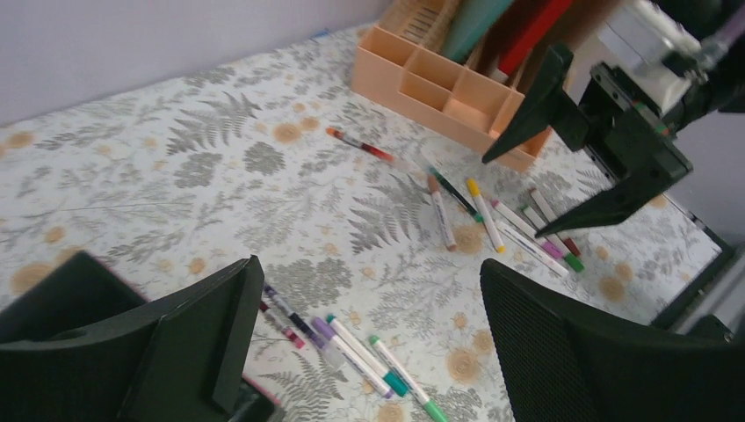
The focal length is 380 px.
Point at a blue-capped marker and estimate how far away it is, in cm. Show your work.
Position in the image: (384, 373)
Opposite edges: (328, 315), (405, 392)
Apparent size = √((405 − 328)² + (392 − 315)²) = 109 px
True size ≈ 12.3 cm
Distance = focal length × true size ÷ apparent size = 380 × 12.3 ÷ 109 = 42.9 cm
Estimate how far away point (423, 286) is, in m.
0.497
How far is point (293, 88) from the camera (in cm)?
63.2
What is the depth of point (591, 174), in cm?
64.5
